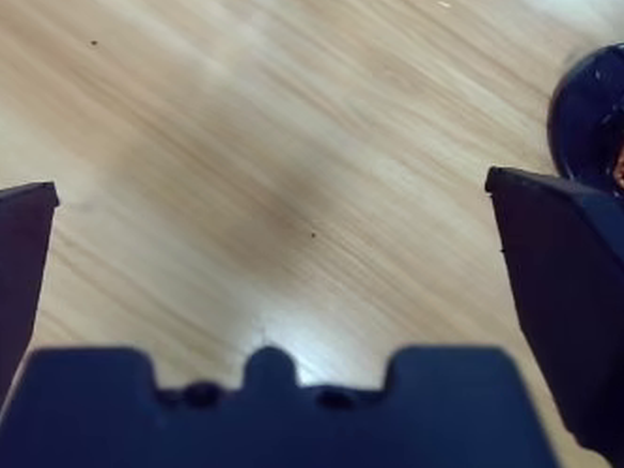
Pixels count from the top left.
further back: the capsule stand @ (585, 115) or the spot at pixel (49, 341): the capsule stand @ (585, 115)
camera-to-spot at pixel (602, 132) distance: 326 millimeters
the spot at pixel (143, 322) depth value: 286 millimeters
real distance the spot at pixel (49, 341) to the capsule stand @ (585, 115): 317 millimeters
the spot at pixel (309, 44) range from camera: 317 millimeters
the spot at pixel (168, 74) depth from viewpoint: 302 millimeters
